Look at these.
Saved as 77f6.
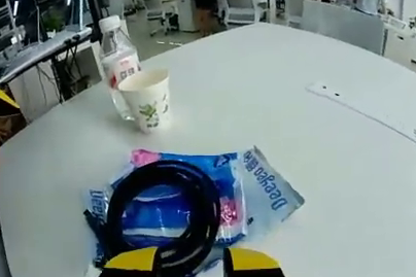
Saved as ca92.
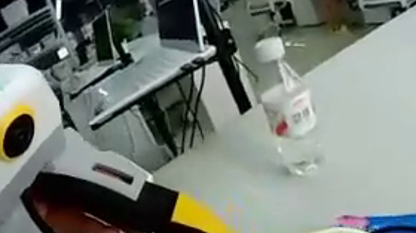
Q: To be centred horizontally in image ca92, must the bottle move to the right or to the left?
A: Left.
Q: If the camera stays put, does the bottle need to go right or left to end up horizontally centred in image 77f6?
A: Right.
